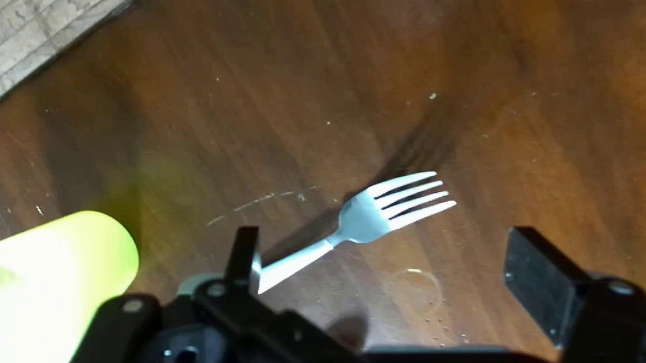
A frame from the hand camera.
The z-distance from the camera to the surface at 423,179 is 9.7 in.
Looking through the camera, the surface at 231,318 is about 4.0 in away.
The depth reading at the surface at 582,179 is 9.1 in.
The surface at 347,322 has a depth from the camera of 11.2 in.
